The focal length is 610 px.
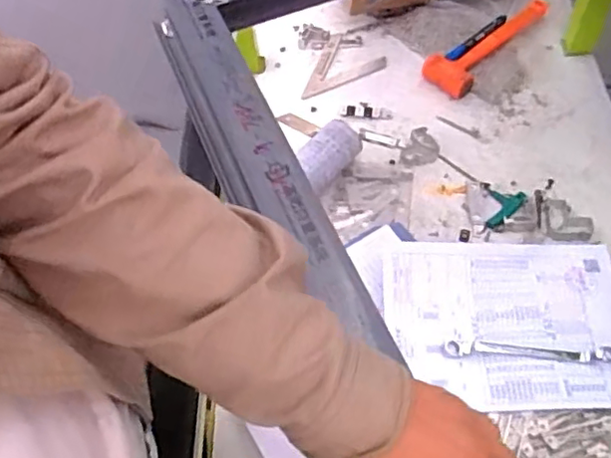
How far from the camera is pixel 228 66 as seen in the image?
24.89 inches

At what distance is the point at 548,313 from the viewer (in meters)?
0.741

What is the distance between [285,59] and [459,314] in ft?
1.858

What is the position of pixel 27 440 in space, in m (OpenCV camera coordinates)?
(-0.119, 0.090, 0.260)

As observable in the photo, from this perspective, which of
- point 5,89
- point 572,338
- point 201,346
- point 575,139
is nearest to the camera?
point 5,89

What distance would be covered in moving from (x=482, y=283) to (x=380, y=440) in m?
0.467

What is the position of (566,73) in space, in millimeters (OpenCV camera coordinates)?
(429, -256, 1004)

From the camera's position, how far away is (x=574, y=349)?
2.343 feet

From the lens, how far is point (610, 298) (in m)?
0.751

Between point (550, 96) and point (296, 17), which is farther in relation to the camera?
point (296, 17)

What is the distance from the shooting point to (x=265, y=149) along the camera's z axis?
0.577 meters

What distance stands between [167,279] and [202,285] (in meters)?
0.018

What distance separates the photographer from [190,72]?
0.659m

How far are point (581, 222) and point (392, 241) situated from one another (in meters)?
0.265

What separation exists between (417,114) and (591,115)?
26.2cm

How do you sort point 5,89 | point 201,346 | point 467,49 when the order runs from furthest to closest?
point 467,49 > point 201,346 > point 5,89

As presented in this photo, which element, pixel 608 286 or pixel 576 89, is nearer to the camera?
pixel 608 286

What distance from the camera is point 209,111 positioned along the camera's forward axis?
0.623m

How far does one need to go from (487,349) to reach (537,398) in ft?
0.244

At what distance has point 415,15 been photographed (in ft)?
3.538

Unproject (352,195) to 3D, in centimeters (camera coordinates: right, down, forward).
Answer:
(6.8, -4.9, 89.2)

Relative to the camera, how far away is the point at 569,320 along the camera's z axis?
0.734 m

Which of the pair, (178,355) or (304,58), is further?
(304,58)
